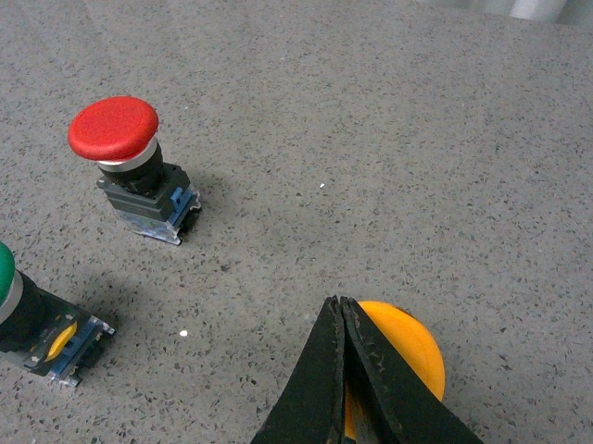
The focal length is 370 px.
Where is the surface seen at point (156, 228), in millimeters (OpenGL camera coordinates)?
(-78, -1, -203)

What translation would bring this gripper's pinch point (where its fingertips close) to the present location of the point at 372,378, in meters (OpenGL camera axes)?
(0.006, -0.006, 0.032)

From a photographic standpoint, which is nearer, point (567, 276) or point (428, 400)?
point (428, 400)

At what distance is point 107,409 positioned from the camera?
0.168 m

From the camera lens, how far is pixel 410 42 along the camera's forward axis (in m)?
0.332

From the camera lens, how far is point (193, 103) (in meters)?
0.291

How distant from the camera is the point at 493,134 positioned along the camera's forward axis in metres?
0.261

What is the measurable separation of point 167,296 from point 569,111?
1.014 feet

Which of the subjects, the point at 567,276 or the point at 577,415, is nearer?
the point at 577,415

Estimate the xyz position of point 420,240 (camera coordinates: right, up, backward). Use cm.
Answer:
(7.1, -0.8, -21.4)

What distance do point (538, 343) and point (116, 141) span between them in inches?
8.53

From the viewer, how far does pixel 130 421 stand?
6.48 inches

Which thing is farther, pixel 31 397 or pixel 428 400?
pixel 31 397

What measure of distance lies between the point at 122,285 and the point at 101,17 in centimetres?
31.4

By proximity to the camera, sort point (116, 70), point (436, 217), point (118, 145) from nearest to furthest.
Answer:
point (118, 145)
point (436, 217)
point (116, 70)

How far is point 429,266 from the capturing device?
0.204 meters

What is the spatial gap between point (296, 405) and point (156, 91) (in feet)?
0.981

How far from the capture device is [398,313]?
0.110m

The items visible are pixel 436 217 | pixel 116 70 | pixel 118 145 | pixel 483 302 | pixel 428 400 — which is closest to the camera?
pixel 428 400

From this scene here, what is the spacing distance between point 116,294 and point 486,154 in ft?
0.818

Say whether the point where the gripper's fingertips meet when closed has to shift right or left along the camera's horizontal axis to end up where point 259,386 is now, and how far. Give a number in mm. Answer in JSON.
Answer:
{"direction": "left", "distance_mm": 25}

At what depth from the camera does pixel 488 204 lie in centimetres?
22.7

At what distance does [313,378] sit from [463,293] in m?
0.152

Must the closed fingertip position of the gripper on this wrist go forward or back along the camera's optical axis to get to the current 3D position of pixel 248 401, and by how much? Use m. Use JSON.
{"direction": "forward", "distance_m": 0.068}

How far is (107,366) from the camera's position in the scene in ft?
0.584

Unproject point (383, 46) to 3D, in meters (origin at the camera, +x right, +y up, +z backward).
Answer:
(0.077, 0.161, -0.328)

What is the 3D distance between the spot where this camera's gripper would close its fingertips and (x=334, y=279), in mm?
102
